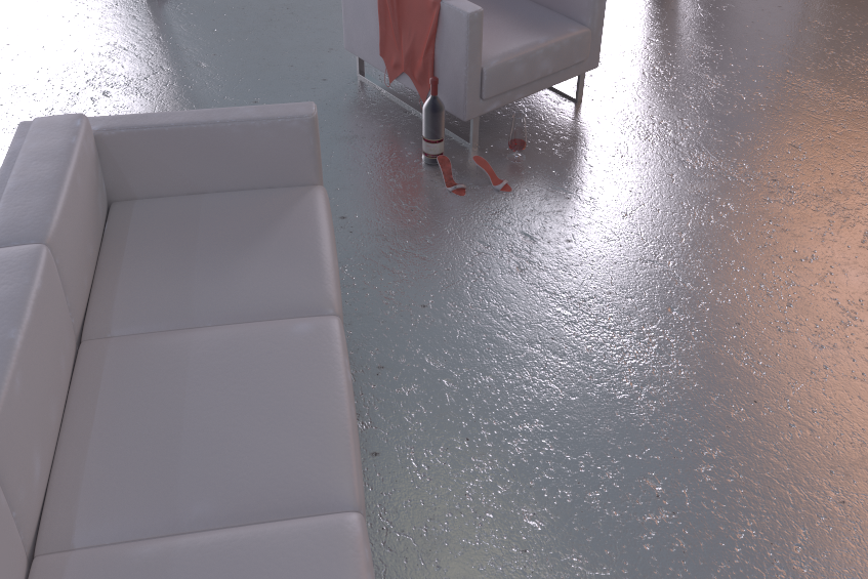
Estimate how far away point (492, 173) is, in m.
4.12
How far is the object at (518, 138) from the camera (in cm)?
429.7
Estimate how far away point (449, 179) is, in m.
4.10
